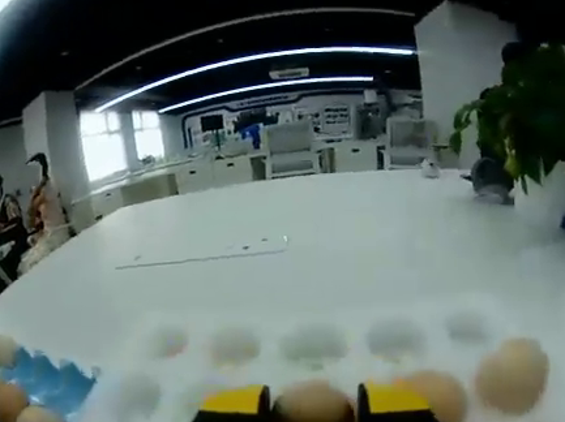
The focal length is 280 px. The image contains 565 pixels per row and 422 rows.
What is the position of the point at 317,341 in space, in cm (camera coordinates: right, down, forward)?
(2.0, 7.9, 15.1)

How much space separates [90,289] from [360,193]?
57.8cm

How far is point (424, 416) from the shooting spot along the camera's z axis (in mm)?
59

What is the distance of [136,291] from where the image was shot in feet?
1.040

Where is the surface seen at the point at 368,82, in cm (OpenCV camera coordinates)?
(196.6, -322.3, 596.3)

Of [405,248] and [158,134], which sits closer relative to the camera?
[405,248]

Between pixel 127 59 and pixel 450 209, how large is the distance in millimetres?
4552

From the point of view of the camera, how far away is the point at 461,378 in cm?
9.7

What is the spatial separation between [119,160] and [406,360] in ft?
20.889

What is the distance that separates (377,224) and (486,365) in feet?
1.086

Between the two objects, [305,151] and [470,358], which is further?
[305,151]

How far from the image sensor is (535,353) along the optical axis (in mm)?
74

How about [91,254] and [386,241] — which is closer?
[386,241]

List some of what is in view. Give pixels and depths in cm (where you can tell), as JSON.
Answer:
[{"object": "potted plant", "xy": [546, 106]}, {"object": "blue egg tray", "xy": [54, 377]}, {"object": "brown egg", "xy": [313, 418], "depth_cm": 7.9}, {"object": "white tray", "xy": [311, 344], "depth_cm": 15.0}]

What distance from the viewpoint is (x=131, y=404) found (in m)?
0.111

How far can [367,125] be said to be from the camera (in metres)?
3.061

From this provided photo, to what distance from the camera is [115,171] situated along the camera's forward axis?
5063 millimetres

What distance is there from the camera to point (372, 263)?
0.984 ft
